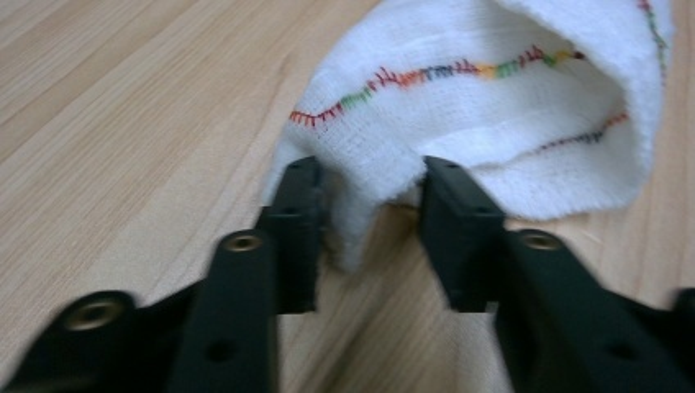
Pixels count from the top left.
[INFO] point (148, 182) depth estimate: 4.6 in.
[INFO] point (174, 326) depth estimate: 2.5 in.
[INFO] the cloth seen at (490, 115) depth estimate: 4.3 in.
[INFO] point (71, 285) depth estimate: 4.1 in.
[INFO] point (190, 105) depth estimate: 5.1 in.
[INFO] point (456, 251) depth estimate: 2.9 in.
